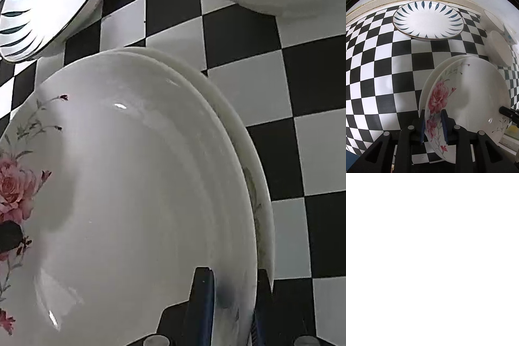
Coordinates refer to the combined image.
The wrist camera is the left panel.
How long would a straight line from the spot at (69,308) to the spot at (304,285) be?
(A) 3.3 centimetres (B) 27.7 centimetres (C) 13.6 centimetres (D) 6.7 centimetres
C
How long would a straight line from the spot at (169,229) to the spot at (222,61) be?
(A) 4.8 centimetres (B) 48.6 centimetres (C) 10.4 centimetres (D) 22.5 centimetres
C
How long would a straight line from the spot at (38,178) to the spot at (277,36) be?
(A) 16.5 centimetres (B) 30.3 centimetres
A
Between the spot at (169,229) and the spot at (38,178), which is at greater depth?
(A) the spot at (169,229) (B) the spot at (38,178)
B
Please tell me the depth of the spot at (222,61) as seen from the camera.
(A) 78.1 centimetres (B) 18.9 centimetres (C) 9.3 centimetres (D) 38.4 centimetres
B
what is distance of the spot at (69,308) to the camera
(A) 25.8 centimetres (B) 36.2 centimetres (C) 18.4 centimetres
C
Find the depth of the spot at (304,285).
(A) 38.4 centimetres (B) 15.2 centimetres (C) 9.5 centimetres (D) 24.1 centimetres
B
